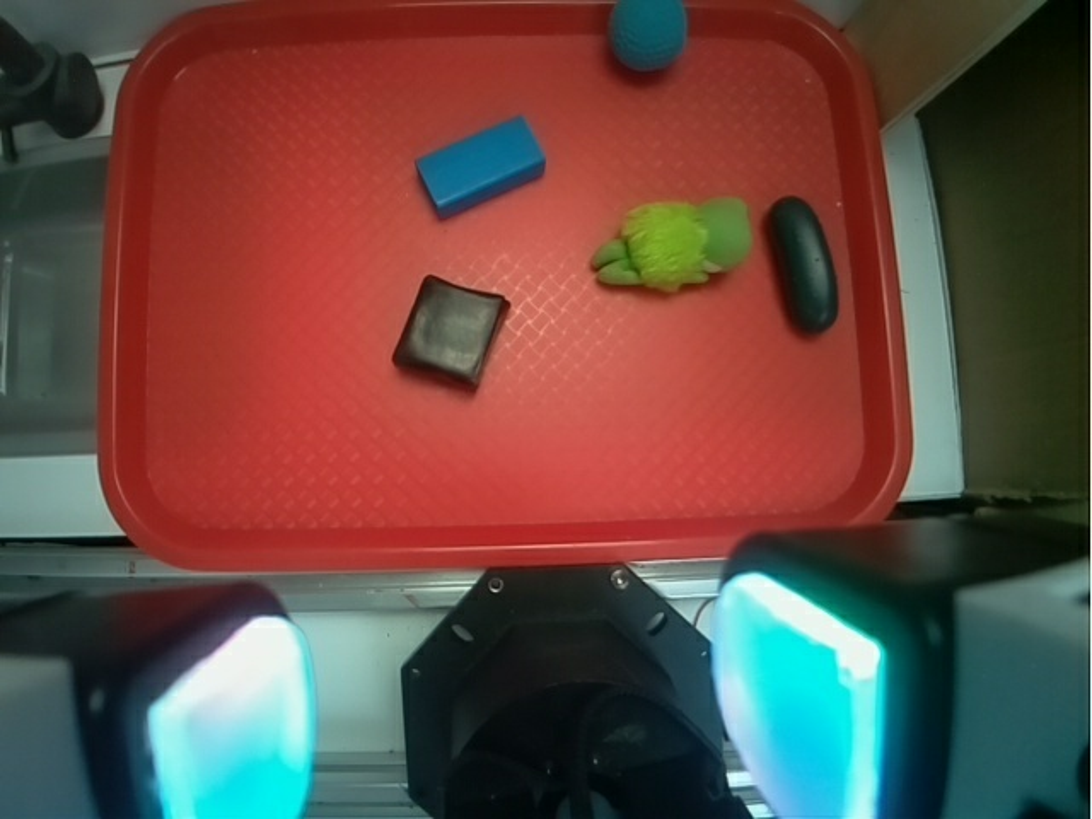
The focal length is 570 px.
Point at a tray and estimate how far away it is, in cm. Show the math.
Position in the image: (307, 495)
Opposite edges: (104, 285), (896, 285)
Span in the image = 896 - 104 = 792 px
Physical span ≈ 41.2 cm
Distance from the camera = focal length × physical span / span in the image = 570 × 41.2 / 792 = 29.7 cm
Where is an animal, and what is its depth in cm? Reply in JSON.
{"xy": [674, 248], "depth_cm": 26.7}
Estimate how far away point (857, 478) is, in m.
0.292
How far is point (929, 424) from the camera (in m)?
0.305
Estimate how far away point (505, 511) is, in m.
0.286
